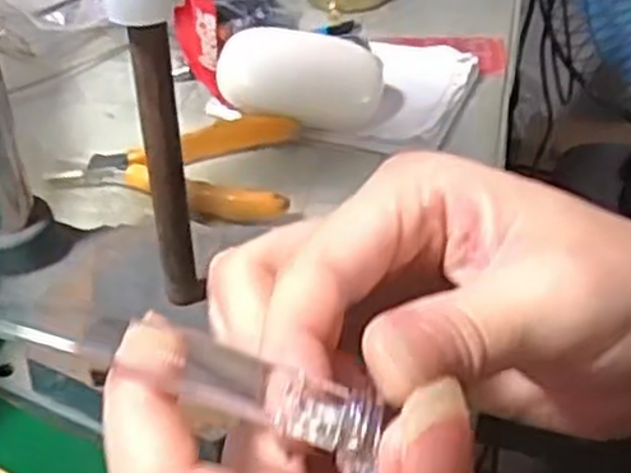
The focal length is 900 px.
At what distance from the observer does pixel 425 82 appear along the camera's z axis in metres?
0.572

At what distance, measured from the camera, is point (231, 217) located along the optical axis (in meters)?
0.475

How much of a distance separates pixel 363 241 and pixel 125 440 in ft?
0.225

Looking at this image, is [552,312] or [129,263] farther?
[129,263]

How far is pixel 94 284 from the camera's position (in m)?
0.385

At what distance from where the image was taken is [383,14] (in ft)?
2.219

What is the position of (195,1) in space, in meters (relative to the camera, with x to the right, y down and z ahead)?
(-0.079, -0.155, 0.591)

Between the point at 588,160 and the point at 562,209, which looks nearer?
the point at 562,209

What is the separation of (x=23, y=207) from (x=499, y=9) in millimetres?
413

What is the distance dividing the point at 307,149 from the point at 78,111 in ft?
0.508

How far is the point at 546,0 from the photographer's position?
2.721ft

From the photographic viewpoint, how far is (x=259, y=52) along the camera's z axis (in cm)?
53.2

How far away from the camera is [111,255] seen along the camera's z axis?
39.5 cm

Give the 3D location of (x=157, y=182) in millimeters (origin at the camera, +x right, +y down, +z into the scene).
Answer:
(-59, -20, 330)

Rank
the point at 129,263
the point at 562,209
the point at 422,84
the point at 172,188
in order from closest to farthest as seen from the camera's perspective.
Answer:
the point at 562,209, the point at 172,188, the point at 129,263, the point at 422,84

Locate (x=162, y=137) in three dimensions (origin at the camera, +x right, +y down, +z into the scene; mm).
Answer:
(-55, -36, 319)

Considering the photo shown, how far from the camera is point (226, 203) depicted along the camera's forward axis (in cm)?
47.2

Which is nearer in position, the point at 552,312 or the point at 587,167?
the point at 552,312

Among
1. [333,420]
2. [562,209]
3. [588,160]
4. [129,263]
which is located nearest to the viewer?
[333,420]

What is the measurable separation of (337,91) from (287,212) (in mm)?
91

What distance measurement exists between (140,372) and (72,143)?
16.81 inches

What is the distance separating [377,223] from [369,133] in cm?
33.7

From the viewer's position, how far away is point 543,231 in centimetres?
20.6
